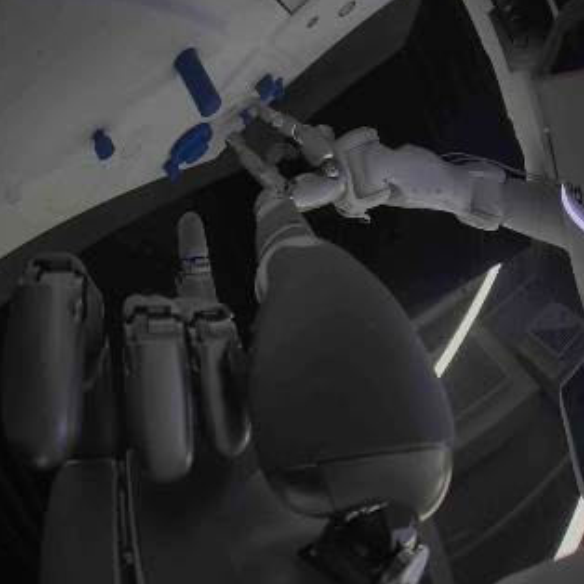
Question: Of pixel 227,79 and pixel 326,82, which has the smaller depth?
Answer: pixel 227,79

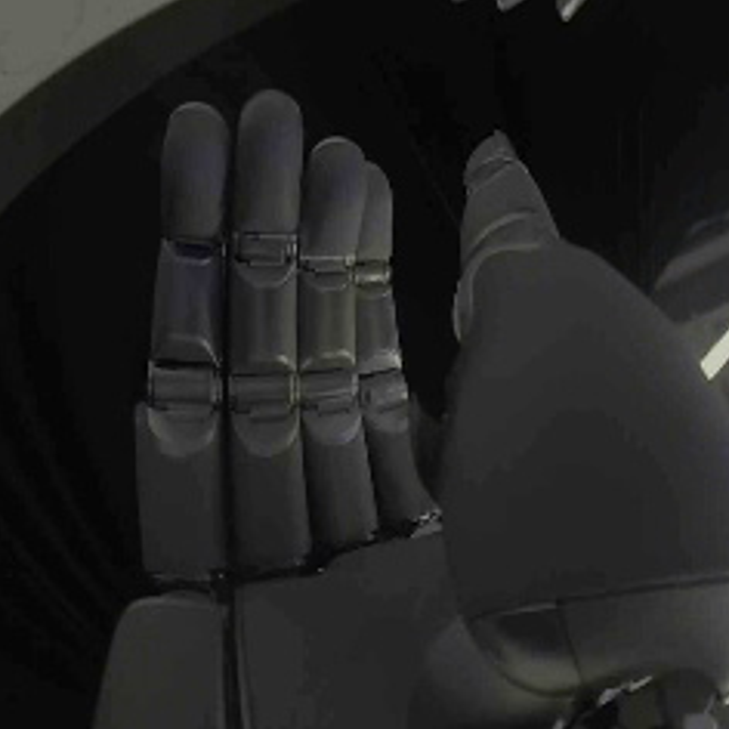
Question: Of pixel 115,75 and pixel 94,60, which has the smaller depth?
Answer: pixel 94,60

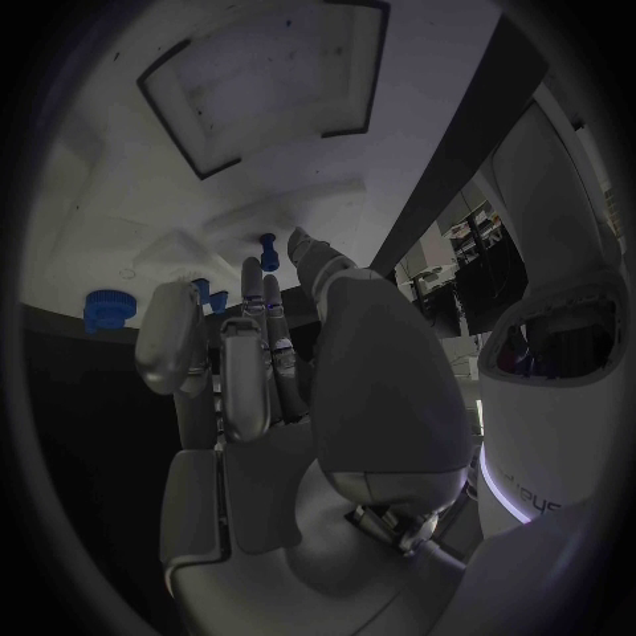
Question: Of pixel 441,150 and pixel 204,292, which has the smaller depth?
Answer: pixel 441,150

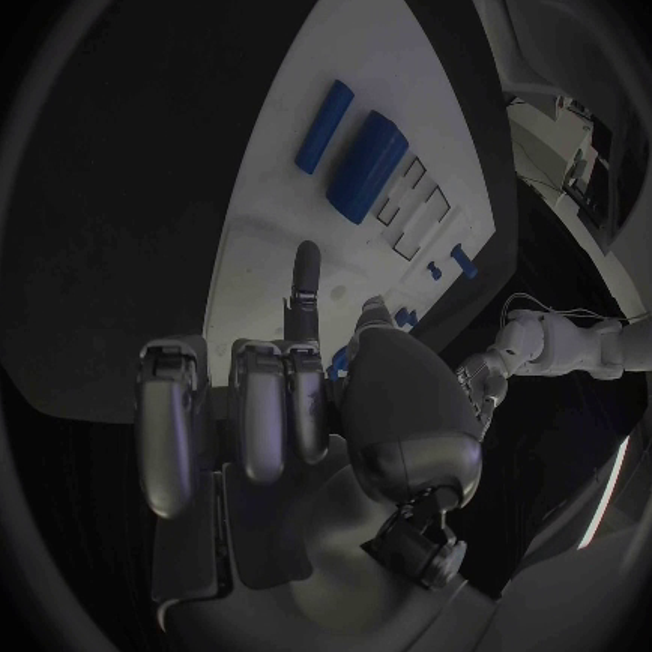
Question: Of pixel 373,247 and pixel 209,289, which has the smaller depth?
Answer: pixel 209,289

